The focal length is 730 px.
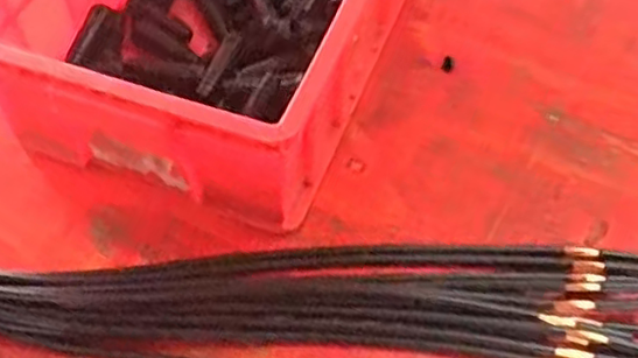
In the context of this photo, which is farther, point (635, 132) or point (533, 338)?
point (635, 132)

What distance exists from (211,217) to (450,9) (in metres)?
0.338

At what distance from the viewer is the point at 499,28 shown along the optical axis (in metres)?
0.749

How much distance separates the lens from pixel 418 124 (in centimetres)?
68.2

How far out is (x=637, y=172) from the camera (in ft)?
2.143

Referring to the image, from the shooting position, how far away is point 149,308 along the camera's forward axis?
576 millimetres

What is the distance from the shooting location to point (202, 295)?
583 mm

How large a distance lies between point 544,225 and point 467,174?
76 millimetres

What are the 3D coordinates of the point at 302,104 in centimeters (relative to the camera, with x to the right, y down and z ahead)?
(-1.3, -5.4, 52.0)

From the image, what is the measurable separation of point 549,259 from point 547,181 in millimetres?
78

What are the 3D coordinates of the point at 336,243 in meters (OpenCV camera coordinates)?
(0.013, 0.053, 0.614)

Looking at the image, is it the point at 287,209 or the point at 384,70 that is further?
the point at 384,70

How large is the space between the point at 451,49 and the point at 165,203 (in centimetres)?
32.3

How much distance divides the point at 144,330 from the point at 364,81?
31.0 centimetres

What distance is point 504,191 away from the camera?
0.641 metres

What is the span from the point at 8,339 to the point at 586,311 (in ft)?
1.453

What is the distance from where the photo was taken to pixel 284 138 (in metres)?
0.511

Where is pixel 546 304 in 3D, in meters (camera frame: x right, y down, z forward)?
(0.171, 0.095, 0.577)

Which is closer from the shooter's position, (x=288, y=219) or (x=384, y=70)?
(x=288, y=219)

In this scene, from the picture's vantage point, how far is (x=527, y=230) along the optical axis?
2.033ft

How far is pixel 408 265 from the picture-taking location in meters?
0.599
